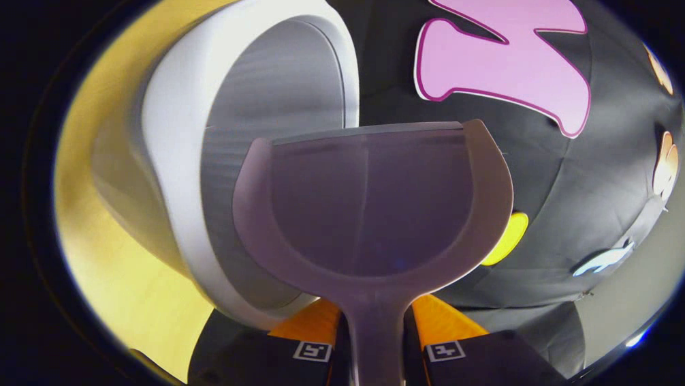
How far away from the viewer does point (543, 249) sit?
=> 0.364 meters or so.
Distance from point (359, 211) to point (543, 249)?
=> About 0.560 meters apart.
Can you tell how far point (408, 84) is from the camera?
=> 0.295 meters, roughly.
